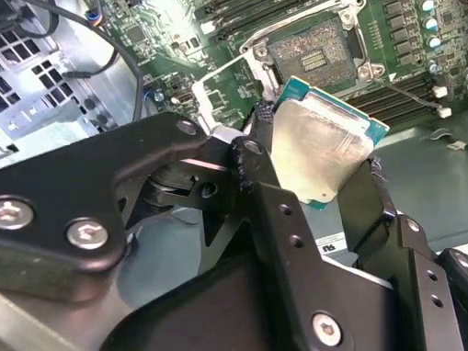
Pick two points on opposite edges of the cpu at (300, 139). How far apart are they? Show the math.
Real size ≈ 3.9 cm
Edges: (272, 124), (354, 168)
Size in pixels = √((354 - 272)² + (168 - 124)²) = 93 px
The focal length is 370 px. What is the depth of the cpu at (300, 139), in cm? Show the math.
Depth = focal length × real size / size in pixels = 370 × 3.9 / 93 = 15.5 cm
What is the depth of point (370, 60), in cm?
29.3
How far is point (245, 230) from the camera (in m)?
0.089
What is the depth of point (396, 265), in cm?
10.0
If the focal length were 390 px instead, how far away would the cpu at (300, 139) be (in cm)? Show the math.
Depth = focal length × real size / size in pixels = 390 × 3.9 / 93 = 16.4 cm
